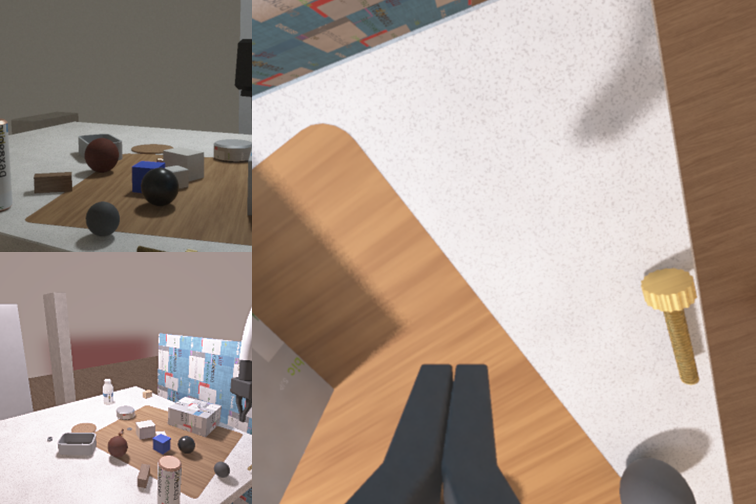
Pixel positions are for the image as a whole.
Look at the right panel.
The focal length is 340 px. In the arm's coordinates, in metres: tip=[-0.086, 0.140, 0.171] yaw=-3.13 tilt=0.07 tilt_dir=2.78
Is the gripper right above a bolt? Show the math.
Bolt: at (673, 297)
Going straight down, the gripper lands at: (460, 253)
Gap right in the image ≈ 0.101 m
Gap up in the image ≈ -0.017 m
Image right, in the arm's axes = (cos(yaw), sin(yaw)) = (cos(-3.13), sin(-3.13)) = (-1.000, -0.012)
Image up, in the arm's axes = (-sin(yaw), cos(yaw)) = (0.012, -1.000)
Move = gap right × image right + gap up × image up = 0.101 × (-1.000, -0.012) + (-0.017) × (0.012, -1.000) = (-0.101, 0.016) m
Target = tip + move = (-0.086, 0.140) + (-0.101, 0.016) = (-0.187, 0.156) m
Length of the move = √((-0.101)² + 0.016²) = 0.102 m
Lined up (within 0.02 m)? 0.102 ≥ 0.02, so no
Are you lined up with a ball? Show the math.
Ball: at (654, 487)
Going straight down, the gripper lands at: (460, 253)
Gap right in the image ≈ 0.108 m
Gap up in the image ≈ -0.139 m
Image right, in the arm's axes = (cos(yaw), sin(yaw)) = (cos(-3.13), sin(-3.13)) = (-1.000, -0.012)
Image up, in the arm's axes = (-sin(yaw), cos(yaw)) = (0.012, -1.000)
Move = gap right × image right + gap up × image up = 0.108 × (-1.000, -0.012) + (-0.139) × (0.012, -1.000) = (-0.110, 0.138) m
Target = tip + move = (-0.086, 0.140) + (-0.110, 0.138) = (-0.196, 0.278) m
Length of the move = √((-0.110)² + 0.138²) = 0.176 m
Lined up (within 0.02 m)? 0.176 ≥ 0.02, so no
